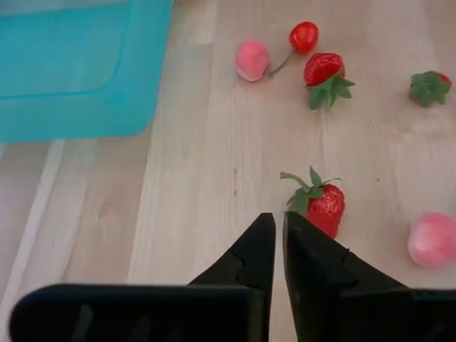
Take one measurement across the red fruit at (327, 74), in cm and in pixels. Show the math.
Actual span ≈ 3.7 cm
Opposite edges: (323, 54), (333, 103)
Apparent span = √((333 - 323)² + (103 - 54)²) = 50 px
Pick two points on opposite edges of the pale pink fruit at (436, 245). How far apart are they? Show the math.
Actual span ≈ 2.8 cm
Opposite edges: (426, 215), (444, 265)
Apparent span = √((444 - 426)² + (265 - 215)²) = 53 px
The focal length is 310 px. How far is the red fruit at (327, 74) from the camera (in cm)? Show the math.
Depth = focal length × actual span / apparent span = 310 × 3.7 / 50 = 22.9 cm
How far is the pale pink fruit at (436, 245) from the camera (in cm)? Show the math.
Depth = focal length × actual span / apparent span = 310 × 2.8 / 53 = 16.4 cm
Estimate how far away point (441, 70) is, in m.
0.240
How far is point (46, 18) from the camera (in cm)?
33.8
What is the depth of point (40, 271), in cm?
21.7
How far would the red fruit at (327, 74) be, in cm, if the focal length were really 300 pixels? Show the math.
Depth = focal length × actual span / apparent span = 300 × 3.7 / 50 = 22.2 cm
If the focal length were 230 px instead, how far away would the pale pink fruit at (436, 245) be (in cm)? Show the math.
Depth = focal length × actual span / apparent span = 230 × 2.8 / 53 = 12.2 cm
